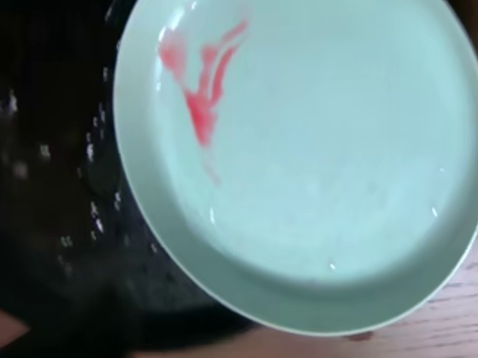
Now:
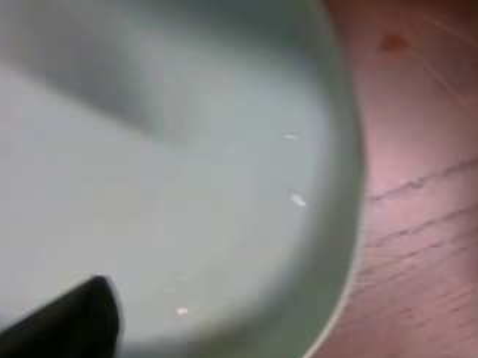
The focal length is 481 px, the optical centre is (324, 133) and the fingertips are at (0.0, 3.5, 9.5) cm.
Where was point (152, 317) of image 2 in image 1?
[312, 265]
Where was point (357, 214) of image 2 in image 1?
[474, 229]
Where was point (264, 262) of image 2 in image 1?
[396, 247]
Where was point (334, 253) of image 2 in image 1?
[448, 250]
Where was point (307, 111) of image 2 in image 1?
[456, 158]
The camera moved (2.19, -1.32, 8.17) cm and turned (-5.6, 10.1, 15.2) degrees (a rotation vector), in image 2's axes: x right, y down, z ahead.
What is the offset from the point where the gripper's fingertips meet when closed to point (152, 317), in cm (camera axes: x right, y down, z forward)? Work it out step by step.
In image 1: (312, 265)
Lens distortion: small
Corrected for the turn = (312, 265) rotated by (5.6, -10.1, -15.2) degrees = (257, 227)
Parallax in x = 257 - 152 = 105 px
Pixels from centre = 257 - 324 = -67 px
Depth = (focal length * move right - pixels from centre * move ahead) / parallax = (481 * 2.19 - (-67) * 8.17) / 105 = (1053.39 - (-547.39)) / 105 = 1600.78 / 105 = 15.2 cm
Right of the camera = (x - centre x) * depth / focal length = (152 - 324) * 15.2 / 481 = -5.4 cm
Down from the camera = (y - centre y) * depth / focal length = (317 - 133) * 15.2 / 481 = 5.8 cm
From the fingertips = (right, down, depth) - fingertips = (-5.4, 5.8, 15.2) - (0.0, 3.5, 9.5) = (-5.4, 2.3, 5.7) cm
Between the fingers? no
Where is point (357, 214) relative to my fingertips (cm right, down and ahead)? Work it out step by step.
In image 1: (474, 229)
Lens distortion: small
Corrected for the turn = (474, 229) rotated by (5.6, -10.1, -15.2) degrees = (397, 149)
Parallax in y = 149 - 214 = -65 px
Pixels from centre = 149 - 133 = 16 px
Depth = (focal length * move down - pixels from centre * move ahead) / parallax = (481 * (-1.32) - 16 * 8.17) / (-65) = (-634.92 - 130.72) / (-65) = -765.64 / (-65) = 11.8 cm
Right of the camera = (x - centre x) * depth / focal length = (357 - 324) * 11.8 / 481 = 0.8 cm
Down from the camera = (y - centre y) * depth / focal length = (214 - 133) * 11.8 / 481 = 2.0 cm
From the fingertips = (right, down, depth) - fingertips = (0.8, 2.0, 11.8) - (0.0, 3.5, 9.5) = (0.8, -1.5, 2.3) cm
Between the fingers? no
